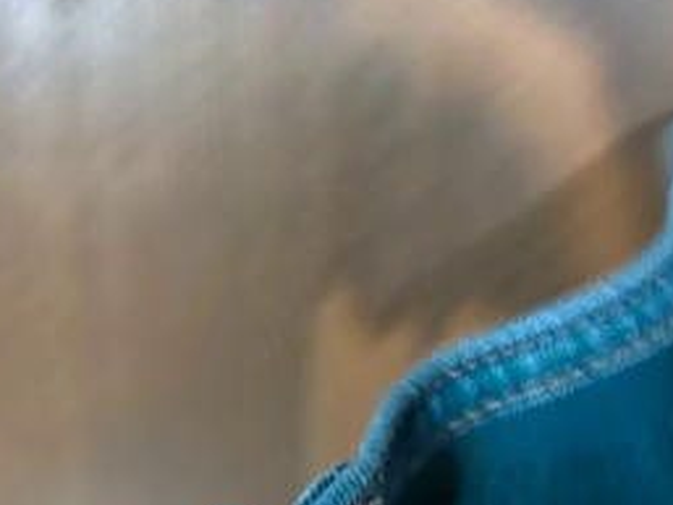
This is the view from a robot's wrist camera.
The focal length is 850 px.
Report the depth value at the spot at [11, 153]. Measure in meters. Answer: 0.215 m
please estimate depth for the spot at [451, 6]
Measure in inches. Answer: 7.6 in
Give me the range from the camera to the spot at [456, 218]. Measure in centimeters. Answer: 20.4 cm
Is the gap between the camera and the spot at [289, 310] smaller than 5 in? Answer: no
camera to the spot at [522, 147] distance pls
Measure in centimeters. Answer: 19.8 cm
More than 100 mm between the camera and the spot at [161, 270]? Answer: yes
